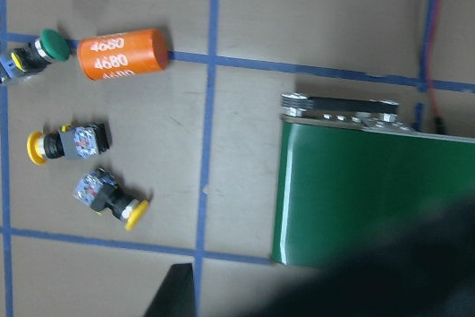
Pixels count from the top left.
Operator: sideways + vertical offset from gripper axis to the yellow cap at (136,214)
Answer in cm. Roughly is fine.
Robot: left 19 cm, then down 9 cm
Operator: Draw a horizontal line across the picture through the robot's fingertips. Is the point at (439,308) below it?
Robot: yes
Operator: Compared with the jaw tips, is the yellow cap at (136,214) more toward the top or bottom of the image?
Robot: top
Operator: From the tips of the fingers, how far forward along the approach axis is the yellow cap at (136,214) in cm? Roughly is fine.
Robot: 31 cm
